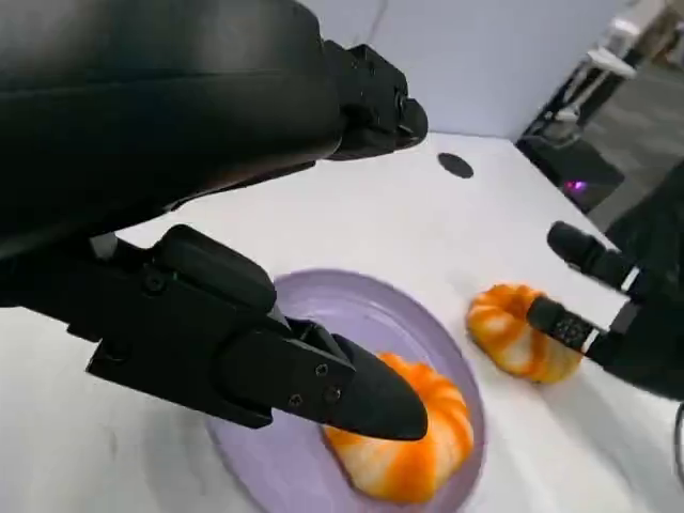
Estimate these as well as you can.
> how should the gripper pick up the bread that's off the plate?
close the fingers gently around its sides so it doesn't get squashed.
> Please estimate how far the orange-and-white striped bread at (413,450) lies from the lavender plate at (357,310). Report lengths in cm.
approximately 13.3 cm
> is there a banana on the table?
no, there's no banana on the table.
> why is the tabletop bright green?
it's actually white
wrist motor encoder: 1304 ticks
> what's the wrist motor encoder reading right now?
1304 ticks
